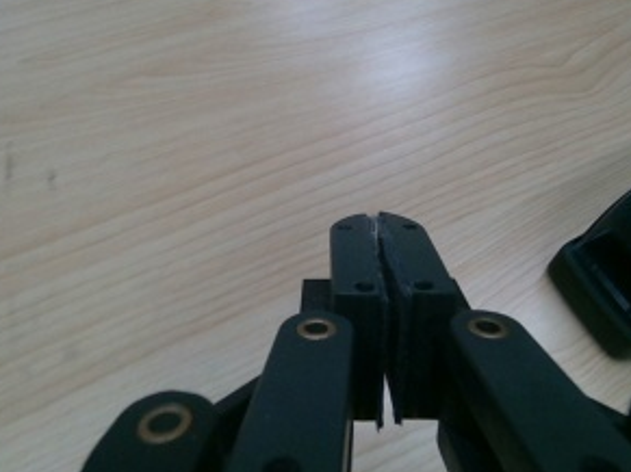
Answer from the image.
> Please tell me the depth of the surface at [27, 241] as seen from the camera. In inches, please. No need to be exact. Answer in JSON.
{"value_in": 9}
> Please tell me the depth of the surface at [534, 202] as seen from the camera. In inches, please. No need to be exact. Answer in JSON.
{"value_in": 8}
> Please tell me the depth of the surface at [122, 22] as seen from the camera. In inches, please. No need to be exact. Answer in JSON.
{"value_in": 13}
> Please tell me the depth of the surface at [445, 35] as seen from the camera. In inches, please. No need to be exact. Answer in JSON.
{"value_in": 12}
